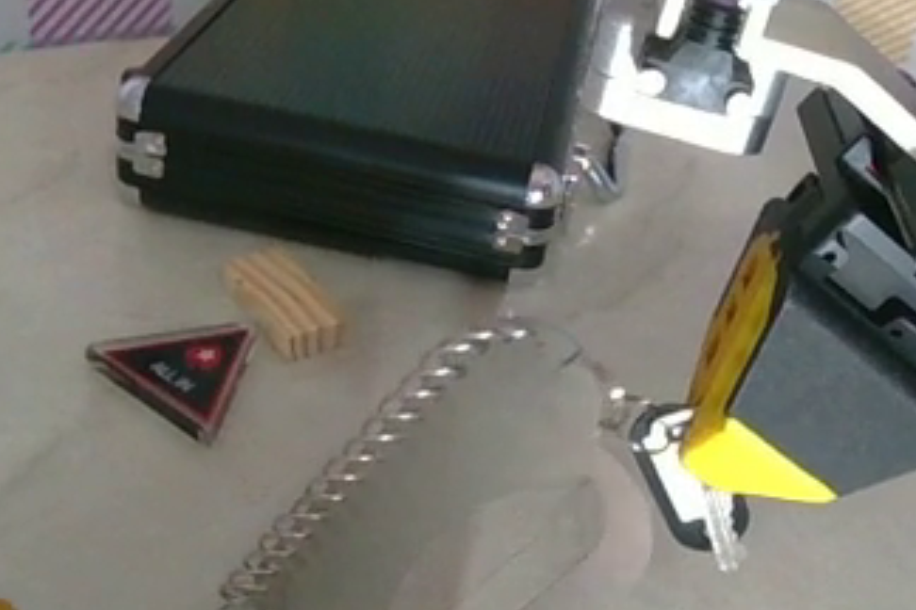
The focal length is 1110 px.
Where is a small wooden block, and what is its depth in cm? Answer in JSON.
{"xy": [284, 300], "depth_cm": 47.7}
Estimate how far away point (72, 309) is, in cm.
46.5
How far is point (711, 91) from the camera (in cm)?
22.2
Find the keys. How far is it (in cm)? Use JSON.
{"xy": [716, 523], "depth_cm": 29.3}
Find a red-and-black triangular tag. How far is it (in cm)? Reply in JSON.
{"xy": [179, 368], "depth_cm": 43.8}
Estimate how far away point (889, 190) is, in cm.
23.7
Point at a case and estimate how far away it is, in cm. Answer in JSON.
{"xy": [360, 80], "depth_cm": 54.8}
